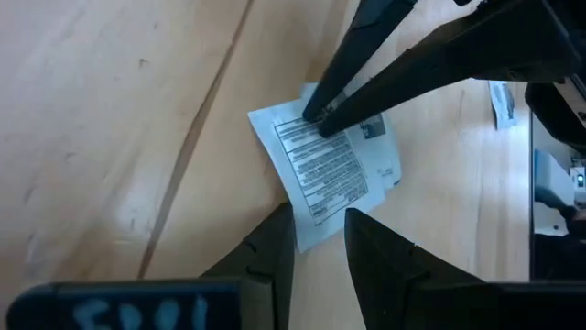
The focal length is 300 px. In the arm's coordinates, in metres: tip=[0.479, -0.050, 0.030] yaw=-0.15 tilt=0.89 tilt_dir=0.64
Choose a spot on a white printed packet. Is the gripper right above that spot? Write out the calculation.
White printed packet: pixel (327, 169)
Spot straight below the gripper: (306, 220)
Offset right in the picture ≈ 0.010 m
Offset up in the picture ≈ 0.022 m
Picture right, in the arm's axes = (cos(yaw), sin(yaw)) = (cos(-0.15), sin(-0.15)) = (0.989, -0.149)
Picture up, in the arm's axes = (-sin(yaw), cos(yaw)) = (0.149, 0.989)
Move = offset right × picture right + offset up × picture up = 0.010 × (0.989, -0.149) + 0.022 × (0.149, 0.989) = (0.013, 0.020) m
Target = tip + move = (0.479, -0.050) + (0.013, 0.020) = (0.492, -0.030) m
Distance to move = √(0.013² + 0.020²) = 0.024 m
Lined up (within 0.02 m)? 0.024 ≥ 0.02, so no
